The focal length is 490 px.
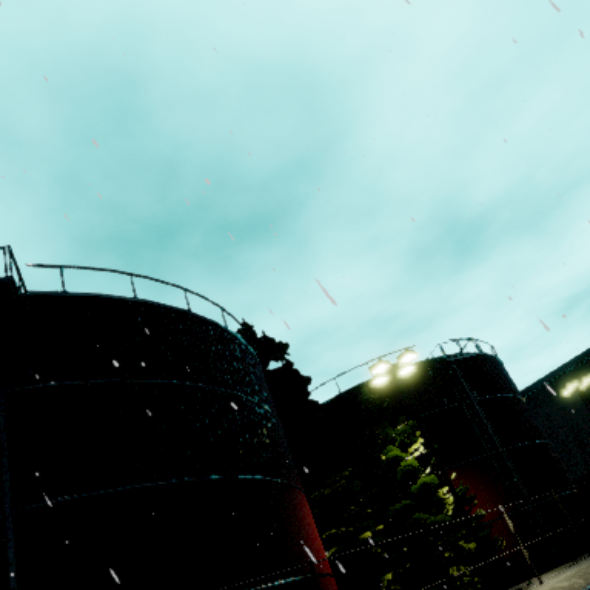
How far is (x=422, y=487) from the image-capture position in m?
19.7

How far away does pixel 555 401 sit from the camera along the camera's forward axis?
51.7 meters

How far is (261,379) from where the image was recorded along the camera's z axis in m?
19.8

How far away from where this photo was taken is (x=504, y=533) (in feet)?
72.3

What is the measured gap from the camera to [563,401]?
51.2 meters

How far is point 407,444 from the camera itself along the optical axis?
21981 mm

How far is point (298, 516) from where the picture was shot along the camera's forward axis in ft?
50.7

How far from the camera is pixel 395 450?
20.6 meters
